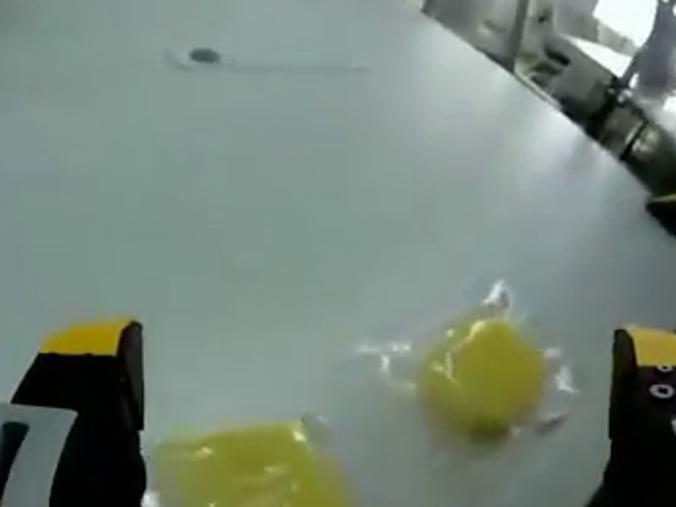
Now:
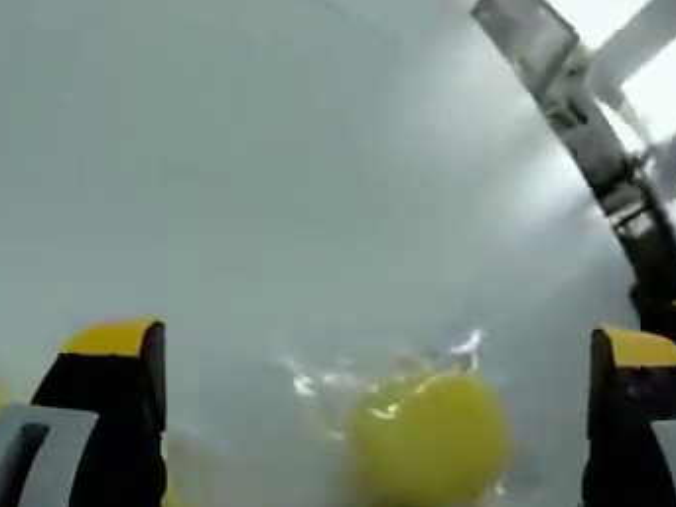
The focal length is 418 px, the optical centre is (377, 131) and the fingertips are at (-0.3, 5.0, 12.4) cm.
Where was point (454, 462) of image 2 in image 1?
[507, 384]
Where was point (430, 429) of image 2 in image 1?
[480, 362]
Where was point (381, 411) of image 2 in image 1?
[439, 358]
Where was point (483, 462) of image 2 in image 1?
[532, 380]
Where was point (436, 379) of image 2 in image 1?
[479, 326]
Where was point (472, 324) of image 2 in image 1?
[500, 279]
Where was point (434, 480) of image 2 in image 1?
[495, 405]
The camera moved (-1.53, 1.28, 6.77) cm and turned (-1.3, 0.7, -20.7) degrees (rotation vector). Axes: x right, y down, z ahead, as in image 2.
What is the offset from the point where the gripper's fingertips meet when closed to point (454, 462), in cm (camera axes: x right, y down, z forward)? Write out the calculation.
Match in image 1: (507, 384)
Lens distortion: too large to triangulate
Depth by eye: about 14.8 cm
Right of the camera: about 3.6 cm
Down from the camera: about 15.6 cm
Offset = (right, down, depth) - fingertips = (3.6, 15.6, 14.8) - (-0.3, 5.0, 12.4) = (3.9, 10.6, 2.4) cm
Between the fingers? no
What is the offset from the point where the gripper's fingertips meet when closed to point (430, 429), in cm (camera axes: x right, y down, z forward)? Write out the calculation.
Match in image 1: (480, 362)
Lens distortion: too large to triangulate
Depth by eye: about 15.3 cm
Right of the camera: about 2.4 cm
Down from the camera: about 13.5 cm
Offset = (right, down, depth) - fingertips = (2.4, 13.5, 15.3) - (-0.3, 5.0, 12.4) = (2.7, 8.5, 2.9) cm
Between the fingers? no
